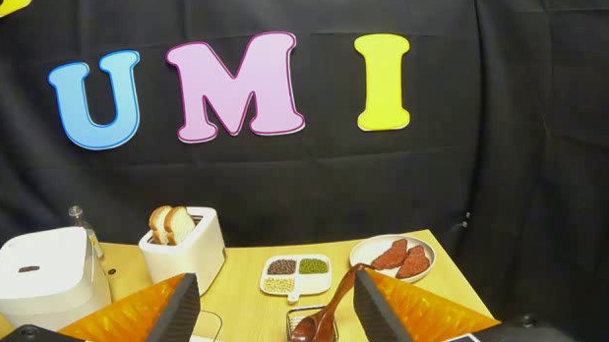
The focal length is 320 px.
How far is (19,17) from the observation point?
0.604 meters

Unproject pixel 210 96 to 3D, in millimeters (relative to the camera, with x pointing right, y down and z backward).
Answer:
(-262, -233, -827)

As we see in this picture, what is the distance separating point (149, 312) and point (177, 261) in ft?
1.746

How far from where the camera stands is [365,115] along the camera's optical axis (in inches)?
34.41

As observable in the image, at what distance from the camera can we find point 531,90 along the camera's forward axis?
2.306ft

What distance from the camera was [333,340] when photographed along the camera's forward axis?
40.4cm

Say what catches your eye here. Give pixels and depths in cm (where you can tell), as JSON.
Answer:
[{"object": "white toaster", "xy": [183, 250], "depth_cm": 58.4}, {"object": "small bottle", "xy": [81, 222]}, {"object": "cooker", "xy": [47, 275], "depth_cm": 39.8}]

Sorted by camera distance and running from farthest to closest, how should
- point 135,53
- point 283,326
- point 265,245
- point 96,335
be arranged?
point 265,245
point 135,53
point 283,326
point 96,335

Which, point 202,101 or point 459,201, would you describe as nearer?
point 202,101

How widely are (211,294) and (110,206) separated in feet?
1.704

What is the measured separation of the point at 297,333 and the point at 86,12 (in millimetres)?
1102

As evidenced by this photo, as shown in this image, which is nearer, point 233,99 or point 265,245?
point 233,99

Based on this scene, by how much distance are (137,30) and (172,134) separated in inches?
14.71

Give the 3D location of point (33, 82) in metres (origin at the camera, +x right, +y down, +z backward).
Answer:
(-0.882, -0.304, -0.706)

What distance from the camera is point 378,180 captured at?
0.936 m

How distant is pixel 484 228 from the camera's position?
3.042 feet

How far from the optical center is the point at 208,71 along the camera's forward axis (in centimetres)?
80.3

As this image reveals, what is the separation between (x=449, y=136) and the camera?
911 millimetres
